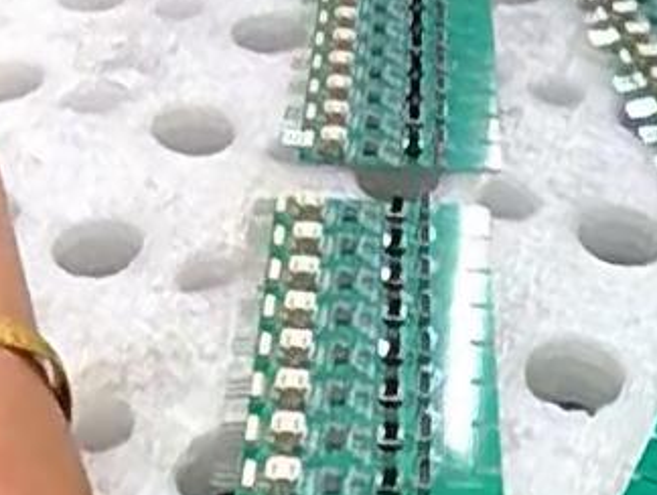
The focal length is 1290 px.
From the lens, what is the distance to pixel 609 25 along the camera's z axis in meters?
0.449

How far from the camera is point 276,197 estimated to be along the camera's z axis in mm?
381

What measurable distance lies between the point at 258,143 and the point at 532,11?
126 mm

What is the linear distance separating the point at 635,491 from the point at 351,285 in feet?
0.324

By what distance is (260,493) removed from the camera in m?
0.301

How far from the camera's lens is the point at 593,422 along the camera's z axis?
0.321 metres

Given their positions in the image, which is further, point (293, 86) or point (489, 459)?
point (293, 86)

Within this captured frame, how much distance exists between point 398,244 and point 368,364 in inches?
1.85

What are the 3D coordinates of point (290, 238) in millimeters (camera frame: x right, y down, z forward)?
(-11, -3, 366)

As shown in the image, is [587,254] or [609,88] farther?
[609,88]

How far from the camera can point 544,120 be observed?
1.370 ft

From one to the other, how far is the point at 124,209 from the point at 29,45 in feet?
0.337

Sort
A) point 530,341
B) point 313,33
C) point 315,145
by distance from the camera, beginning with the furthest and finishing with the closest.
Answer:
1. point 313,33
2. point 315,145
3. point 530,341

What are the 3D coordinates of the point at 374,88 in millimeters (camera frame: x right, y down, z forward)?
(15, -53, 428)

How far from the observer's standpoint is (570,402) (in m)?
0.328

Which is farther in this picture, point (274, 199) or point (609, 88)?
point (609, 88)

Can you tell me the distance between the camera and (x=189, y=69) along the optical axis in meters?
0.440

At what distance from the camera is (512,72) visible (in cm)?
43.9

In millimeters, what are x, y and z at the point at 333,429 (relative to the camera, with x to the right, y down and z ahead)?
(1, 44, 317)

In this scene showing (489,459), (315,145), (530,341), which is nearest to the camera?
(489,459)

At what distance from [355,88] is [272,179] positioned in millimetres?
53

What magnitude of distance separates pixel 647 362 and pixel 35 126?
0.674ft

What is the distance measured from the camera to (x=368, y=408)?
32.2 cm
